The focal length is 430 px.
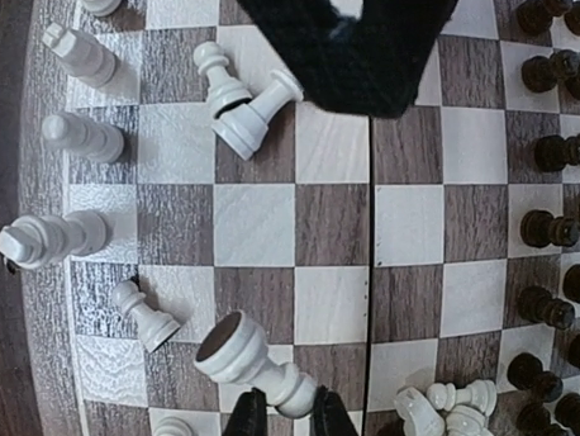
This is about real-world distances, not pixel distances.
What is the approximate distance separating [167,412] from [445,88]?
0.563 feet

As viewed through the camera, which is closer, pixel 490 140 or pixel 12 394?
pixel 490 140

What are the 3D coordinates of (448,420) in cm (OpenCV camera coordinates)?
(6.3, 8.1, 15.1)

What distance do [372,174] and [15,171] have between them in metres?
0.163

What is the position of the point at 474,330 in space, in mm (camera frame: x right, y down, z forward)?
(75, 47, 162)

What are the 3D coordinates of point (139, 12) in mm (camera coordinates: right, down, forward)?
(-60, -82, 151)

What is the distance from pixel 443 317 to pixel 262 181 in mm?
89

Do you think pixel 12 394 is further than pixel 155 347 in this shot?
Yes

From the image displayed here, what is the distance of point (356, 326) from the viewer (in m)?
0.160

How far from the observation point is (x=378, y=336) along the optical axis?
0.161 m

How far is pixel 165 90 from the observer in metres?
0.153

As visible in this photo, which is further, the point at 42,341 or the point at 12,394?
the point at 12,394

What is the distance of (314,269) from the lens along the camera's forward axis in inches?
6.24

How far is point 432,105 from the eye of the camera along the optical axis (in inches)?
6.16

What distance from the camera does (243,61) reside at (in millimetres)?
153

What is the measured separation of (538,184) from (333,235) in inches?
3.58

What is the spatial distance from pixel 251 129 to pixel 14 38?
143 millimetres

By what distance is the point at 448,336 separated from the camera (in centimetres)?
16.2

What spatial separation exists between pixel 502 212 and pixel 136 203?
144 mm

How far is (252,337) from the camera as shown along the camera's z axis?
83mm

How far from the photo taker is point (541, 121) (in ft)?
0.522
